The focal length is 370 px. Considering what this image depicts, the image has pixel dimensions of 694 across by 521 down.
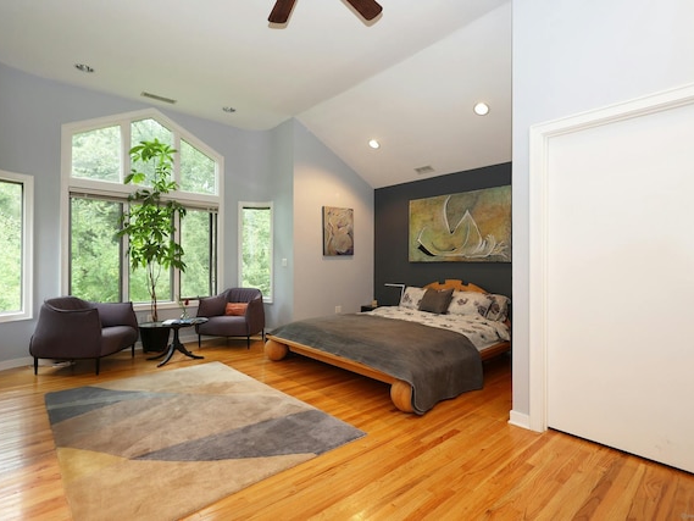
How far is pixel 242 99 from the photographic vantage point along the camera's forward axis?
4974 millimetres

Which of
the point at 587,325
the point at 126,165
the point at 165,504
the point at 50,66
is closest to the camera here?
the point at 165,504

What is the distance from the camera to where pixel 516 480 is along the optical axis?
2034mm

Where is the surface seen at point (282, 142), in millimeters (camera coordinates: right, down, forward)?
(-1024, -1884, 5915)

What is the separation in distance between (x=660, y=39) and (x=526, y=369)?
2.21 m

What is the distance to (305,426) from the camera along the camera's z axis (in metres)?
2.72

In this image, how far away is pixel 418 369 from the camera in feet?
9.79

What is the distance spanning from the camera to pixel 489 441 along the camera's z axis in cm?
247

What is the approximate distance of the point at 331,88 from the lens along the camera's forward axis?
4.67 m

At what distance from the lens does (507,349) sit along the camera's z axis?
165 inches

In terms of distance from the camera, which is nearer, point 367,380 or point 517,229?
point 517,229

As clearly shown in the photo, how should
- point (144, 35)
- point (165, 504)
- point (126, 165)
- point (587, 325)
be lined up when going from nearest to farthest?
1. point (165, 504)
2. point (587, 325)
3. point (144, 35)
4. point (126, 165)

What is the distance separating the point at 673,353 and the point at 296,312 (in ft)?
14.4

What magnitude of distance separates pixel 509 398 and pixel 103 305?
4748 mm

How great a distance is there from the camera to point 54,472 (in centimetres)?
217

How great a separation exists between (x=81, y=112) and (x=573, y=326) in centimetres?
592

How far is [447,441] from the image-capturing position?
97.9 inches

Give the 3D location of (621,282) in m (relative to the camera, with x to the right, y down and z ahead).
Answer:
(1.75, 0.14, 2.32)

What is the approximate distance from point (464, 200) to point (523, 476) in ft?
12.7

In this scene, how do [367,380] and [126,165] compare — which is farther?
[126,165]

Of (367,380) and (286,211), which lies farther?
(286,211)

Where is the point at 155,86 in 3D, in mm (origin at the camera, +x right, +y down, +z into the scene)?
(-2363, -2157, 4628)

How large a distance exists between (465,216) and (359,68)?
95.7 inches
